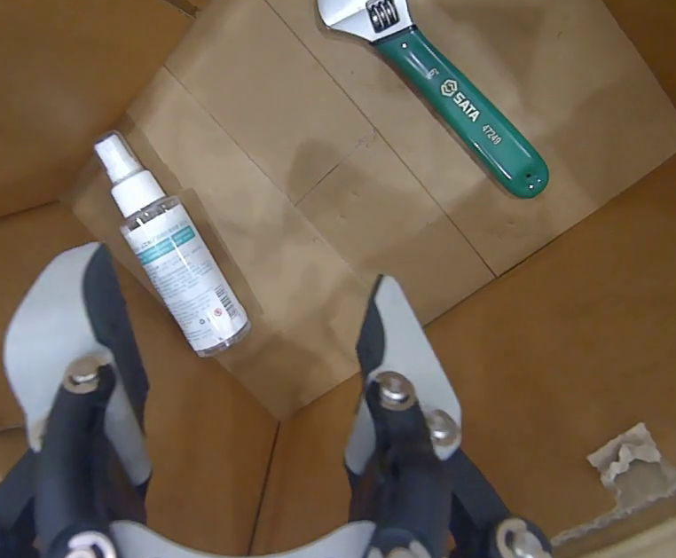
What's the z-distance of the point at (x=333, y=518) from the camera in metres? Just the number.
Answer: 0.200
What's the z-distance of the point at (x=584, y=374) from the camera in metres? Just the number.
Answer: 0.168
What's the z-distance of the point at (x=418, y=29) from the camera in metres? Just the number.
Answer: 0.216
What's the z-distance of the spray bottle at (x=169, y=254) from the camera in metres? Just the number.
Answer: 0.227
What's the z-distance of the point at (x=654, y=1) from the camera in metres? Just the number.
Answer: 0.188
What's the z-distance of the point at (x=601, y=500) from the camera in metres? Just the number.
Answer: 0.128
